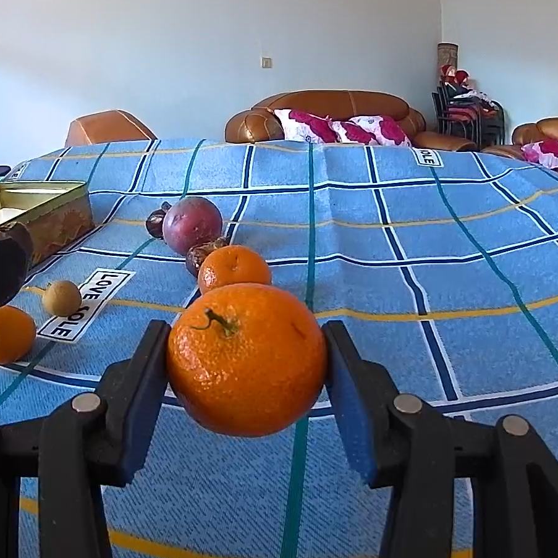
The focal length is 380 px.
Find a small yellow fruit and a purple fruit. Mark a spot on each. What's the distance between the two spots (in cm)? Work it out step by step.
Small yellow fruit: pixel (62, 298), depth ≈ 23.4 cm
Purple fruit: pixel (193, 222), depth ≈ 30.8 cm
Offset in the image plane ≈ 9.7 cm
Depth offset = 30.8 − 23.4 = 7.4 cm
Straight-line distance = √(offset in the image plane² + depth offset²) = √(9.7² + 7.4²) = 12.2 cm
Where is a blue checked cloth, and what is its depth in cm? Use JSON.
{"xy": [502, 290], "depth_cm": 23.3}
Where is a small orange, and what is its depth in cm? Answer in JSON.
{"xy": [247, 356], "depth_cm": 9.2}
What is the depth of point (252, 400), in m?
0.09
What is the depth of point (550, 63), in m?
2.62
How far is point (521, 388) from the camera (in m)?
0.15
